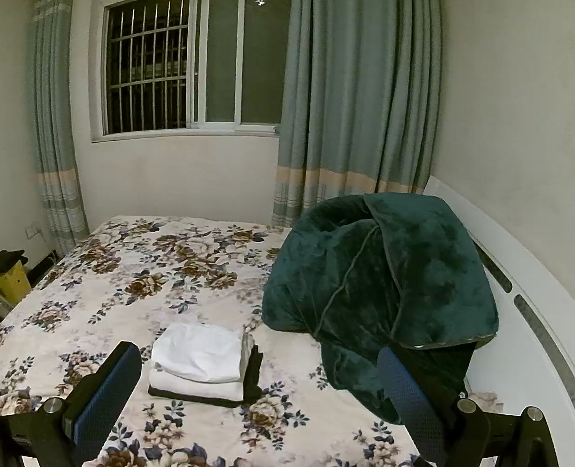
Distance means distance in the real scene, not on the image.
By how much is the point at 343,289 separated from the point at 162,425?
78.3cm

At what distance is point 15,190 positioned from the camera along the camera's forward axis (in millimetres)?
1535

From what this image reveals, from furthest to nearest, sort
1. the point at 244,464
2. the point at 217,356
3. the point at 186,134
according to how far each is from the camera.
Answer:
the point at 186,134 > the point at 217,356 > the point at 244,464

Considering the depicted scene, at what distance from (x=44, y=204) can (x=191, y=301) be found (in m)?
1.917

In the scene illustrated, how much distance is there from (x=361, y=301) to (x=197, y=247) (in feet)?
3.123

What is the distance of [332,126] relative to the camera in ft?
5.514

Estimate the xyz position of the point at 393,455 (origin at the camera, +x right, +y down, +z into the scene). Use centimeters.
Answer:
(34.9, 66.1, 65.0)

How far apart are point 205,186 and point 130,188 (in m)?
0.620

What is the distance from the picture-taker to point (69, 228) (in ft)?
6.515

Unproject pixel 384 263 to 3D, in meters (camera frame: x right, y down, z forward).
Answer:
(0.368, 0.107, 1.049)

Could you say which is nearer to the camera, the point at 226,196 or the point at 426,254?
the point at 426,254

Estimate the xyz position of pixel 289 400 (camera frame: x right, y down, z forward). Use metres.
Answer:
(0.015, 0.529, 0.816)

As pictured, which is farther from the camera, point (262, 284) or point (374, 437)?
point (262, 284)

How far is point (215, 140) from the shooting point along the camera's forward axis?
1.813m

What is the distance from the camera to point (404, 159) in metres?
1.681

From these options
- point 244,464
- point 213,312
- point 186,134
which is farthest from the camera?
point 186,134

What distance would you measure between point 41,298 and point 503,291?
1.904m

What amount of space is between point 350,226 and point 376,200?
17.7 cm

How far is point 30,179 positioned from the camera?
5.543 ft

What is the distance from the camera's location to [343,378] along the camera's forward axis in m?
0.890

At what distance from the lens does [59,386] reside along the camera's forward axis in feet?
2.184

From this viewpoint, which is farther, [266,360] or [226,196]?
[226,196]

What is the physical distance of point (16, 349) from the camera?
28.49 inches
